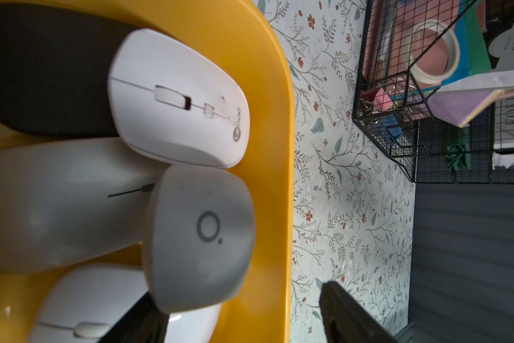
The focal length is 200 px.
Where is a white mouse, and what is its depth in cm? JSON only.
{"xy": [178, 104], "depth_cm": 9.4}
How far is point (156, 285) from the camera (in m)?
0.066
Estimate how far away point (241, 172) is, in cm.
16.3
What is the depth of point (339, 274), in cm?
31.5
